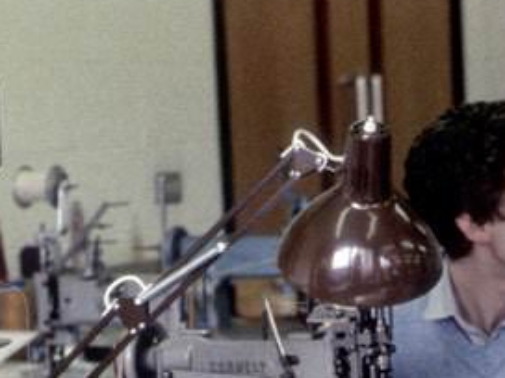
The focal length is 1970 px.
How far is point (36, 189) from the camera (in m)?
4.820
